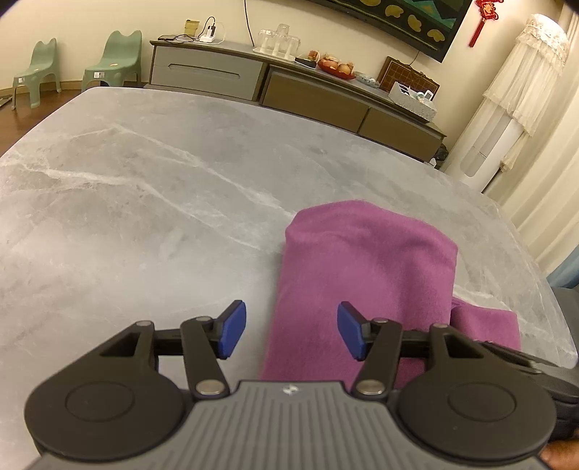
how far away is pixel [246, 243] from the camera in this shot
Measure in centimeters. roughly 26.4 cm
Tell me how far into the scene pixel [338, 165] sits, measured from the camera. Measure in centimeters. roughly 44.3 cm
If I drew a straight line from pixel [342, 180] to pixel [370, 92], how long would it be (centimeters)? roughly 115.4 cm
Looking at this photo, what's the depth of pixel [214, 281] (centimeters)? roughly 22.5 cm
Determine whether pixel [342, 180] is located at a distance greater than 70 cm from the camera. no
Check whether pixel [488, 114] lies at a greater depth than pixel [113, 46]. yes
Between pixel [113, 46] and pixel [338, 165], how far is it (centimeters)? roughly 176.9 cm
